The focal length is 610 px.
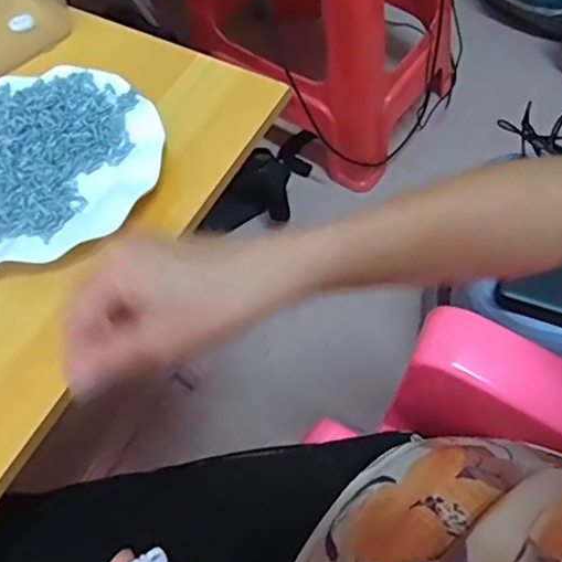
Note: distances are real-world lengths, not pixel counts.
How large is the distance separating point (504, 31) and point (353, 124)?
18.49 inches

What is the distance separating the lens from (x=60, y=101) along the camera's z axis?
517mm

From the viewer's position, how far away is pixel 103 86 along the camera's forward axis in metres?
0.52

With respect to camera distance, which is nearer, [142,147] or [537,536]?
[537,536]

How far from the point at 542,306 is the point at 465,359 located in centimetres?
24.3

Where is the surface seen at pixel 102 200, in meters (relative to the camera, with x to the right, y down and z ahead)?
(-0.134, -0.064, 0.486)

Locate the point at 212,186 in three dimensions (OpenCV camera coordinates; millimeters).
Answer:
(-53, -78, 502)

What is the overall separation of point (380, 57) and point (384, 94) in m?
0.07

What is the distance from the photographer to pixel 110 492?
56.4 centimetres

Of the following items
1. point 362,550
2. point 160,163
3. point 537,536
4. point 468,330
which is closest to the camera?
point 537,536

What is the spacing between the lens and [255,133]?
52.2 centimetres

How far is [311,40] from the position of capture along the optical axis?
114.2 cm

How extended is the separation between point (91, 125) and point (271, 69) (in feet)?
1.76

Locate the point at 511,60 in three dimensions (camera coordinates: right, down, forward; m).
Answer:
(0.455, -0.436, 1.137)

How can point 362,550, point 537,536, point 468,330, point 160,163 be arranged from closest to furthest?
point 537,536 < point 362,550 < point 468,330 < point 160,163

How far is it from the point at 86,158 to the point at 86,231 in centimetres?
7.9

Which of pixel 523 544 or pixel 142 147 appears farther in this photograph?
pixel 142 147

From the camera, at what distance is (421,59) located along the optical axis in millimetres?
990

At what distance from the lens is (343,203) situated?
1075 millimetres

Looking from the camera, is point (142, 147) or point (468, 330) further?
point (142, 147)

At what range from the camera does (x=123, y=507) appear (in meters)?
0.56

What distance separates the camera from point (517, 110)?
1153 mm

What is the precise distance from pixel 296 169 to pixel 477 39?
18.07 inches
